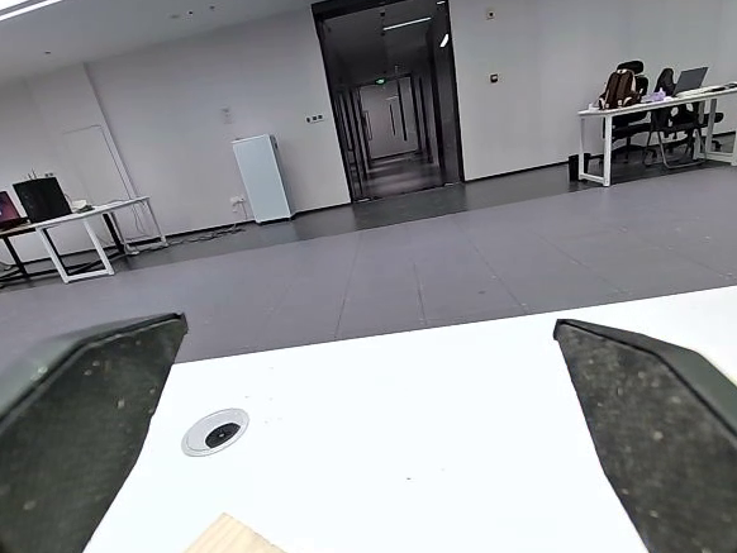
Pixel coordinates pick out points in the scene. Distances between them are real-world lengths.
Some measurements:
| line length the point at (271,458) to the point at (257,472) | 14 mm |
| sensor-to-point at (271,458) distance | 294 mm |
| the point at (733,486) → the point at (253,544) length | 231 mm |
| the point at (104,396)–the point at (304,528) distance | 213 mm |
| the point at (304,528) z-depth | 231 mm |
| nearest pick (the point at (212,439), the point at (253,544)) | The point at (253,544) |
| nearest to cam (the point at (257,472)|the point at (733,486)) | The point at (733,486) |
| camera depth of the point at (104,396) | 67 mm |
